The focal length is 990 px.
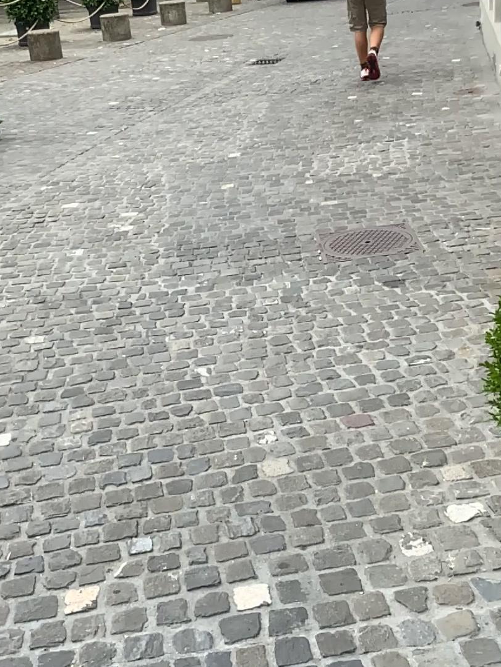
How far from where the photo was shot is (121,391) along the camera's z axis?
3.82 meters

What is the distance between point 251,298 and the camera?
4.60m

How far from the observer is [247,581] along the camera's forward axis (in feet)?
8.50

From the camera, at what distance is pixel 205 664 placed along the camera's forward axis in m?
2.30

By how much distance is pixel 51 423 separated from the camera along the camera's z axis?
3.61m

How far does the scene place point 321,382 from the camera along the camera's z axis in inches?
145

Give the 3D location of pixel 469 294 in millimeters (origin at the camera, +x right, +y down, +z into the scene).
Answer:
(948, -169, 4323)

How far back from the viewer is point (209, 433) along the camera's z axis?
3.41 meters

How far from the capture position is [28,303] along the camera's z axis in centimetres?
490

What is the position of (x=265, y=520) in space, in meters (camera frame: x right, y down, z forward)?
(0.04, 0.54, 2.85)

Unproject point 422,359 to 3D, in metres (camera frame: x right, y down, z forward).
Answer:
(0.66, 0.10, 3.78)

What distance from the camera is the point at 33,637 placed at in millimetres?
2466
